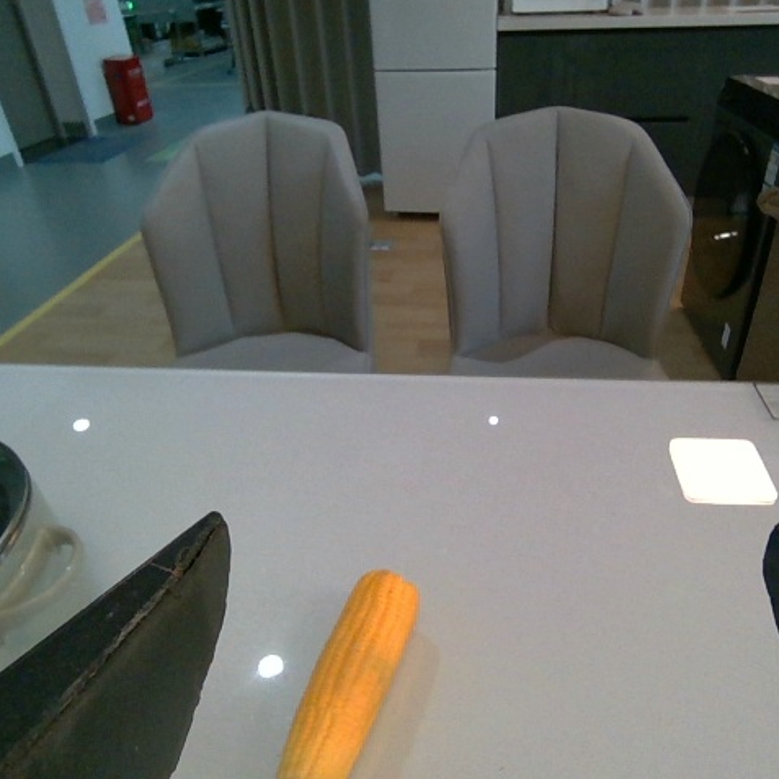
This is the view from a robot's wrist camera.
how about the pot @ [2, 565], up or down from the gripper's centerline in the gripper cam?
Down
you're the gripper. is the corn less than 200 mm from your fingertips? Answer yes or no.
No
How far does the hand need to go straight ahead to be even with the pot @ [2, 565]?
Approx. 199 mm
